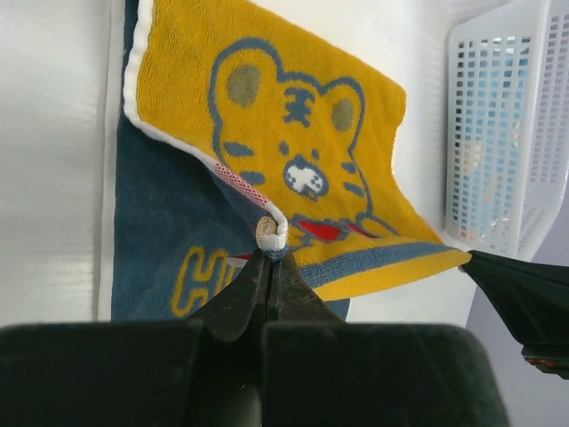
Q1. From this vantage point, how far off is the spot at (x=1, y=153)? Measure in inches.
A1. About 6.1 inches.

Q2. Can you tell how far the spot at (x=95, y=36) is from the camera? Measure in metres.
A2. I'd estimate 0.170 metres.

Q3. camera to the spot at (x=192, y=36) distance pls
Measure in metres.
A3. Approximately 0.197 metres.

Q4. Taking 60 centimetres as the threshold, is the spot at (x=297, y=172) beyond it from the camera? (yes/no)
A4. no

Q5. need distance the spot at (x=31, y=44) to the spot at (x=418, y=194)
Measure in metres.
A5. I get 0.399 metres.

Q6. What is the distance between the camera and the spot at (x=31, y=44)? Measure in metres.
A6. About 0.154 metres from the camera.

